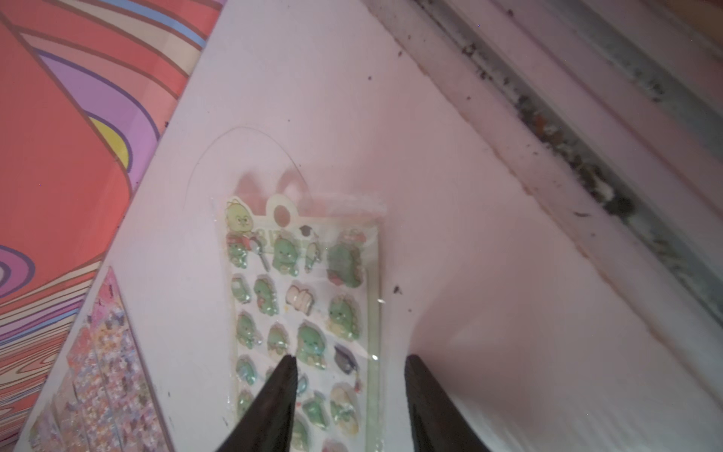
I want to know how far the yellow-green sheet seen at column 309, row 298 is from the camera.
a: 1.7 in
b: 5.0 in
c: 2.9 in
b
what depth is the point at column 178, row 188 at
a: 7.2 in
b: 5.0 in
a
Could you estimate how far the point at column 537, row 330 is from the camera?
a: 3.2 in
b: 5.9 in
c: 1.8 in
a
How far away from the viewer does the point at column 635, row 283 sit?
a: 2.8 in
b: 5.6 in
a
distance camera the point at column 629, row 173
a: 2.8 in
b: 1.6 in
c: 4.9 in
a
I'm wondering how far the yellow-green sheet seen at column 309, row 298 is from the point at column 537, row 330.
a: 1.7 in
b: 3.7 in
b
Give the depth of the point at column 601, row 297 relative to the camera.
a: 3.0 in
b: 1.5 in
a
